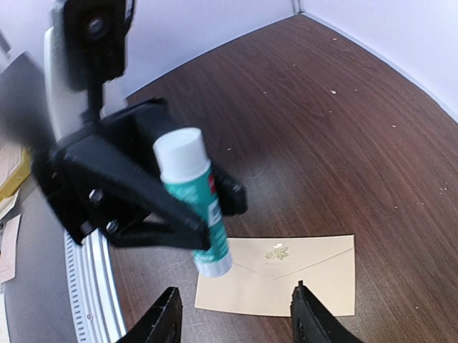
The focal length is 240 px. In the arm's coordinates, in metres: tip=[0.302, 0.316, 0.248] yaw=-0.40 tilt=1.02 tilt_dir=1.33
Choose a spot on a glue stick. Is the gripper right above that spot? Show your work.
Glue stick: pixel (184, 164)
Where the gripper would land: (281, 306)
Error right in the image ≈ -0.007 m
Error up in the image ≈ 0.043 m
Image right, in the arm's axes = (cos(yaw), sin(yaw)) = (cos(-0.40), sin(-0.40)) = (0.921, -0.389)
Image up, in the arm's axes = (-sin(yaw), cos(yaw)) = (0.389, 0.921)
Move = error right × image right + error up × image up = -0.007 × (0.921, -0.389) + 0.043 × (0.389, 0.921) = (0.010, 0.042) m
New position = tip + move = (0.302, 0.316) + (0.010, 0.042) = (0.312, 0.358) m
Distance to move = √(0.010² + 0.042²) = 0.043 m
Lined up (within 0.02 m)? 0.043 ≥ 0.02, so no
